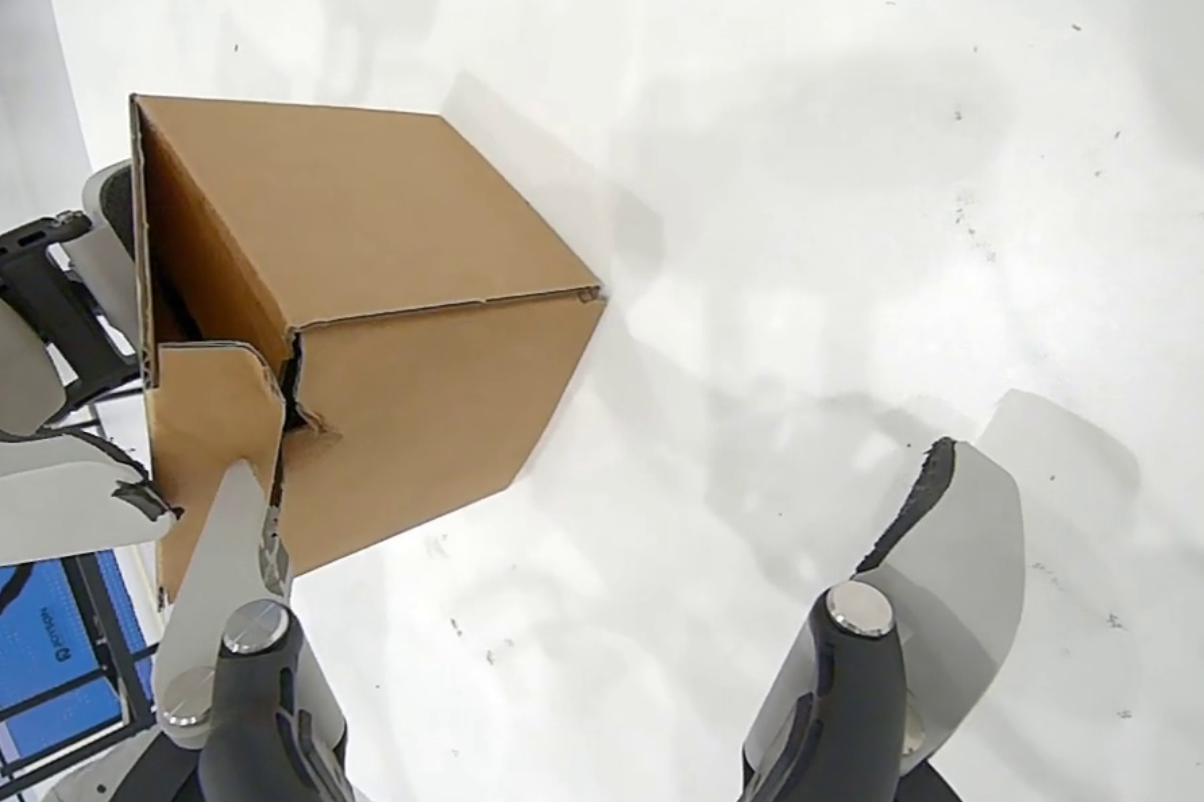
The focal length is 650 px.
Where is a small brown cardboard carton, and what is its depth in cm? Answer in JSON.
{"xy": [358, 307], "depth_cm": 11.2}
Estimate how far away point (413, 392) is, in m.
0.135
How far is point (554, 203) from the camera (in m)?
0.166
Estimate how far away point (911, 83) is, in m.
0.103
